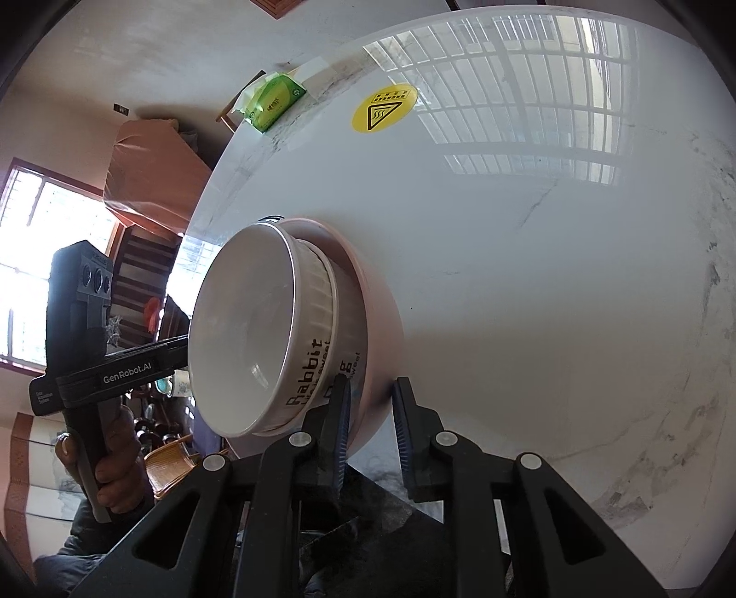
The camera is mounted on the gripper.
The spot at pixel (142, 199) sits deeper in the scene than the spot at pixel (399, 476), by one hundred thirty-four centimetres.
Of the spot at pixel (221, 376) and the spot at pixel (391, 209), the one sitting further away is the spot at pixel (391, 209).
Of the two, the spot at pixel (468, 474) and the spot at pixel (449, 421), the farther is the spot at pixel (449, 421).
